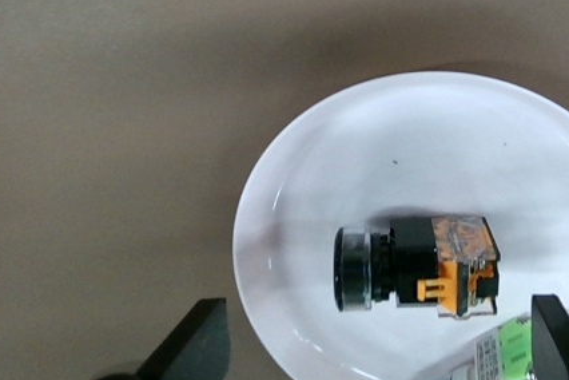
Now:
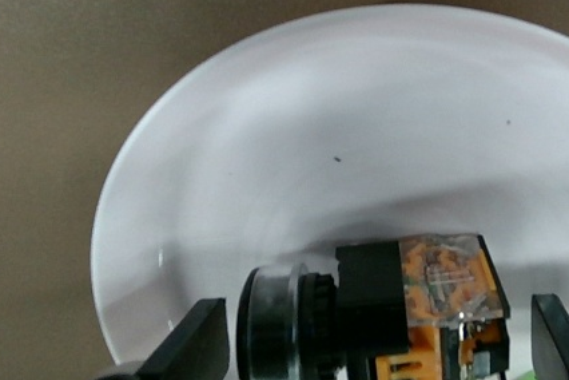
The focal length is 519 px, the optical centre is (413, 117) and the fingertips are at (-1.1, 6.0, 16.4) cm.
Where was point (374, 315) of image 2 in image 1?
[417, 256]
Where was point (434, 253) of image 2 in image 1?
[454, 225]
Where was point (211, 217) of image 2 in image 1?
[309, 196]
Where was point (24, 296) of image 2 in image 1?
[168, 246]
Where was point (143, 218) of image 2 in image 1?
[267, 194]
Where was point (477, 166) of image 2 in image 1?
[483, 171]
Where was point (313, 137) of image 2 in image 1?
[380, 147]
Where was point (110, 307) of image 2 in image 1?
[239, 252]
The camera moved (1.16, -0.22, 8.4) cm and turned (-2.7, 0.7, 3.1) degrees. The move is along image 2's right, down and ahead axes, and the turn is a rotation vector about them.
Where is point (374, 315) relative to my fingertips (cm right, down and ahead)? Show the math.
In image 1: (417, 256)
Lens distortion: small
With the camera's turn undone = (417, 256) rotated by (2.7, -0.7, -3.1) degrees = (417, 230)
Disparity in y = 230 − 315 = -85 px
Pixels from centre = 230 − 117 = 113 px
Depth = (focal length × move down − pixels from centre × move ahead) / disparity = (519 × (-0.22) − 113 × 8.4) / (-85) = (-114.18 − 949.2) / (-85) = -1063.38 / (-85) = 12.5 cm
Right of the camera = (x − centre x) × depth / focal length = (374 − 413) × 12.5 / 519 = -0.9 cm
Down from the camera = (y − centre y) × depth / focal length = (315 − 117) × 12.5 / 519 = 4.8 cm
From the fingertips = (right, down, depth) − fingertips = (-0.9, 4.8, 12.5) − (-1.1, 6.0, 16.4) = (0.2, -1.2, -3.9) cm
Would closing now pinch that exact spot? maybe
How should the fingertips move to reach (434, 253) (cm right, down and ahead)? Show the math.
In image 1: (454, 225)
Lens distortion: small
With the camera's turn undone = (454, 225) rotated by (2.7, -0.7, -3.1) degrees = (452, 197)
Disparity in y = 197 − 253 = -56 px
Pixels from centre = 197 − 117 = 80 px
Depth = (focal length × move down − pixels from centre × move ahead) / disparity = (519 × (-0.22) − 80 × 8.4) / (-56) = (-114.18 − 672) / (-56) = -786.18 / (-56) = 14.0 cm
Right of the camera = (x − centre x) × depth / focal length = (434 − 413) × 14.0 / 519 = 0.6 cm
Down from the camera = (y − centre y) × depth / focal length = (253 − 117) × 14.0 / 519 = 3.7 cm
From the fingertips = (right, down, depth) − fingertips = (0.6, 3.7, 14.0) − (-1.1, 6.0, 16.4) = (1.7, -2.3, -2.4) cm
Would closing now pinch that exact spot? no
